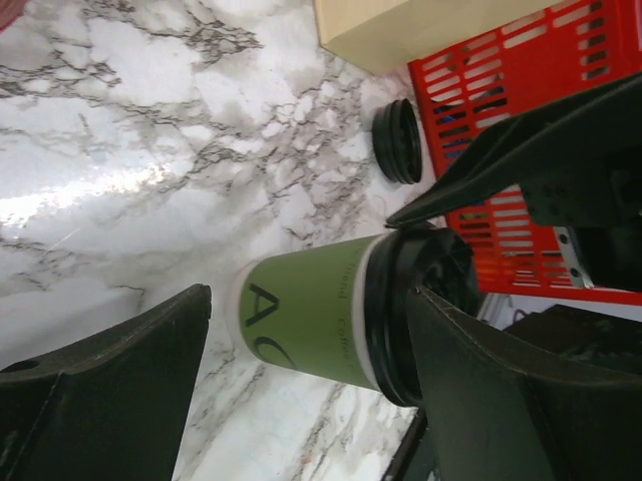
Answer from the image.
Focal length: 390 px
please estimate depth for the surface at 541,83
Use cm. Leave out the unit. Answer: 43.5
Give me the depth of the coffee cup at 302,312. Use cm. Leave out the unit. Answer: 18.5
What distance is the surface at 269,310 from the camera at (cm)? Leave out the unit. Answer: 20.2
Checking: how far is the surface at 406,86 from my camera right now (cm)? Leave out the unit. Answer: 50.7
What's the front-to-back distance from the surface at 502,412 to the surface at 345,226, relative to the camera (cm)? Leave out the unit. Answer: 27.8
Please identify which of the surface at 624,121 and the surface at 594,363 is nearest the camera. Answer: surface at 624,121
If you measured straight from the coffee cup at 302,312 to the surface at 345,226 with a ruler, what would you get (cm)? Leave out the unit. Answer: 17.3
